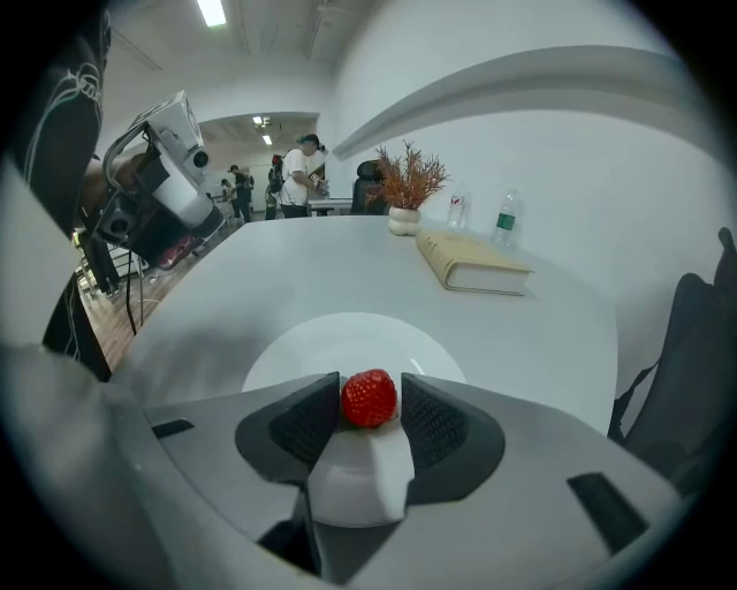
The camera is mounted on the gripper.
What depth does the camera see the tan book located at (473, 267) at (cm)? ~22.5 centimetres
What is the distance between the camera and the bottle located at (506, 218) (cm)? ~53.2 centimetres
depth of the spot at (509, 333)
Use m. ~0.163 metres
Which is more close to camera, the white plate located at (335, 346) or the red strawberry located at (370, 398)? The red strawberry
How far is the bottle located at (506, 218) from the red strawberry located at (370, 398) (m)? ~0.761 metres
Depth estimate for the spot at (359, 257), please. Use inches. ~13.2 inches
